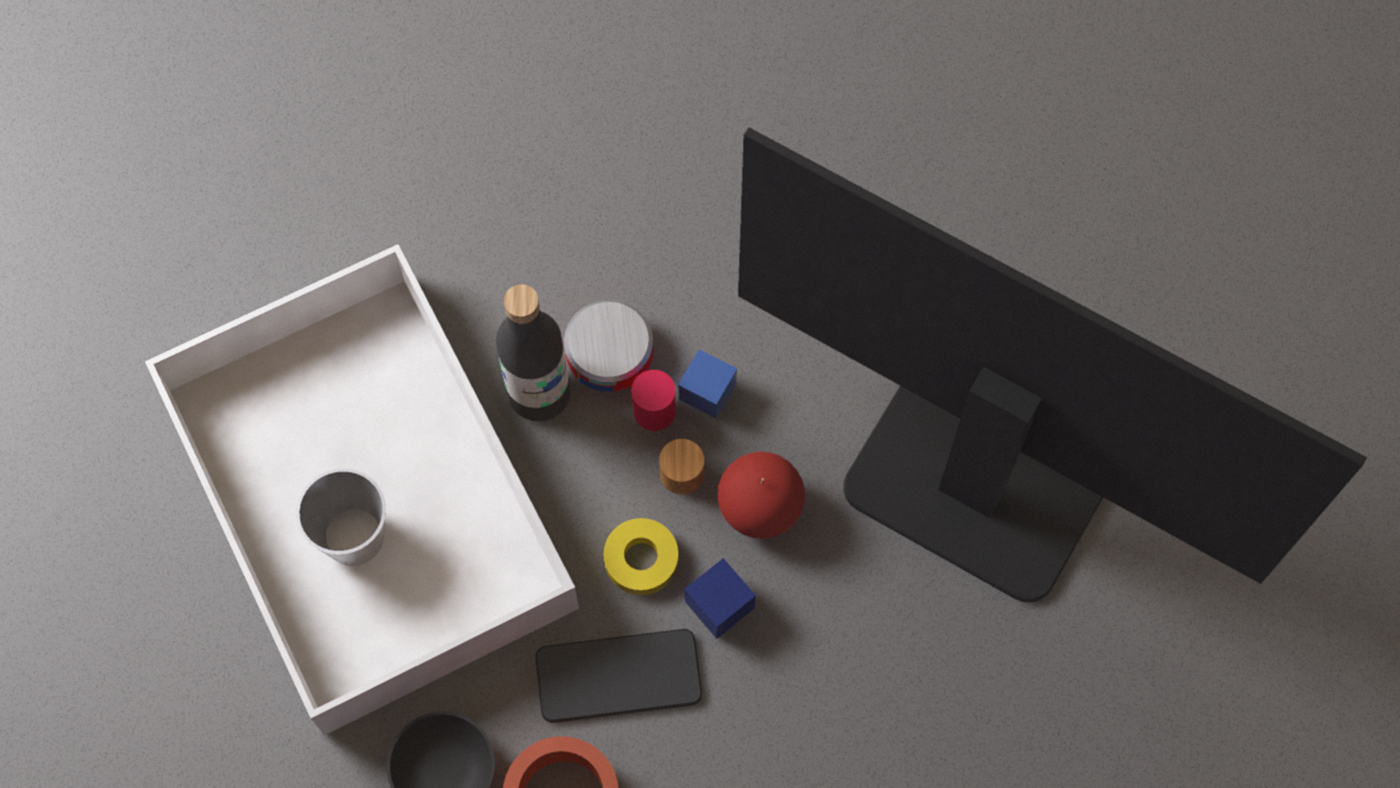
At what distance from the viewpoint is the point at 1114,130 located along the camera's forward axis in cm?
228.5

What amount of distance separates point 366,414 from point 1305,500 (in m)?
0.892

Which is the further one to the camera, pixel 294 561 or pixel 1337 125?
pixel 1337 125

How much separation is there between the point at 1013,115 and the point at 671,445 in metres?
0.504

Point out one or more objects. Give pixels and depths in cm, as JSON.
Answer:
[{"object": "phone", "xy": [618, 675], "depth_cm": 208.4}, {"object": "cup", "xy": [343, 515], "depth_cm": 213.9}]

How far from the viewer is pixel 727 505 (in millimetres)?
2090

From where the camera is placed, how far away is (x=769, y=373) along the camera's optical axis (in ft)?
7.202

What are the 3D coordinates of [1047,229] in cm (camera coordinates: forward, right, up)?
(224.7, 34.4, 16.3)

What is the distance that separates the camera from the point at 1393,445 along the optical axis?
7.114 ft

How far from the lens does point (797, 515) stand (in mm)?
2098

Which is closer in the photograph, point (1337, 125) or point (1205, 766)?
point (1205, 766)

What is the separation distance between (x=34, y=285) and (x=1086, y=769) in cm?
111.3

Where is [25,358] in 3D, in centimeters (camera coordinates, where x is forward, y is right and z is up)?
(220.2, -65.5, 3.4)

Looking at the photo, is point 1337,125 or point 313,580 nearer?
point 313,580

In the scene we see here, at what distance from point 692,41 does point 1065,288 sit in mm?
458

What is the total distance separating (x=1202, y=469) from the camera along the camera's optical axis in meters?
1.837

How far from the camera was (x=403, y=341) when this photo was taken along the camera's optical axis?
2.204 m

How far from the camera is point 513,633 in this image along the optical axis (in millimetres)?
2081
